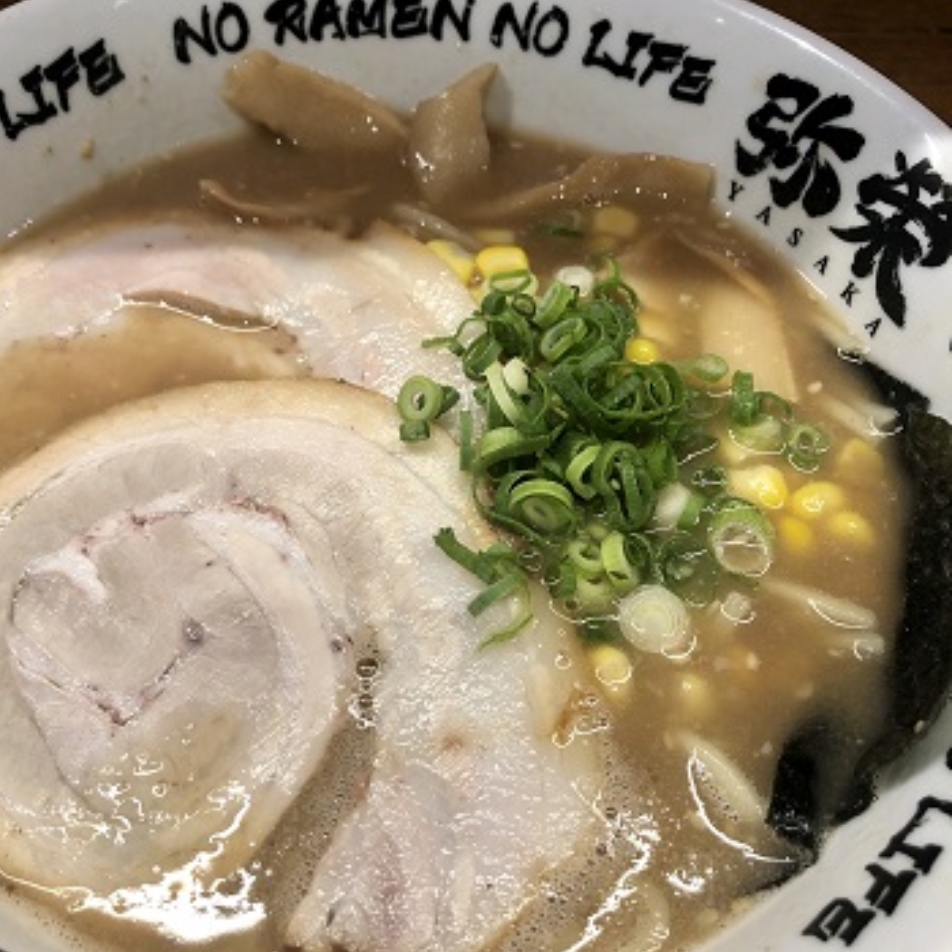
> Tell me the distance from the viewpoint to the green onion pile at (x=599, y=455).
34.9 cm.
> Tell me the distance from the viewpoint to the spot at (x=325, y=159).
40.9 cm.
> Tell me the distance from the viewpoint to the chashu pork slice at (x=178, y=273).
39.0 cm.
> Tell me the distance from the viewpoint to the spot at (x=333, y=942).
31.2 cm.
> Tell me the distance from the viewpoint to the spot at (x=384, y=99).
40.9 cm.
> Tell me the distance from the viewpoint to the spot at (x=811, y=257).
38.9 cm.
